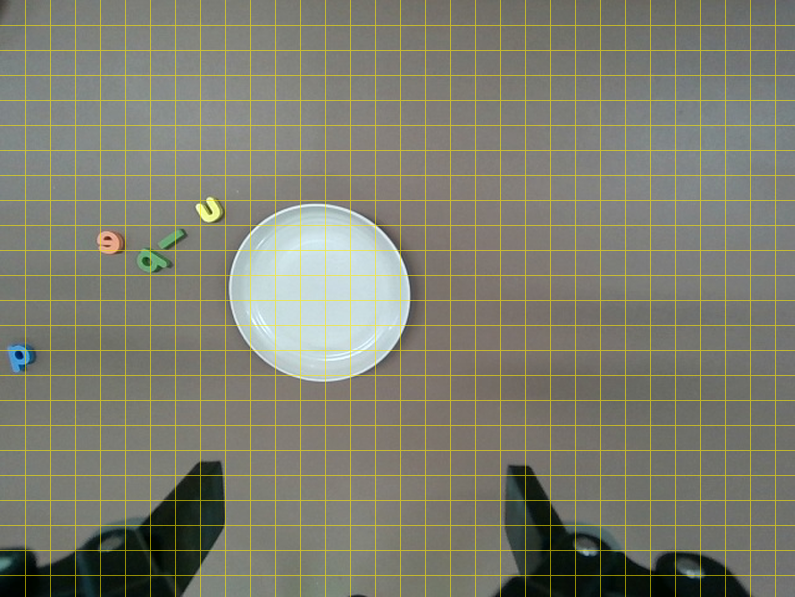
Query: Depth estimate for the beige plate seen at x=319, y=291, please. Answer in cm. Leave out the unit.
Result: 54.5
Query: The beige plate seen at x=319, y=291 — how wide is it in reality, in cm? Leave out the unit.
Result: 20.0
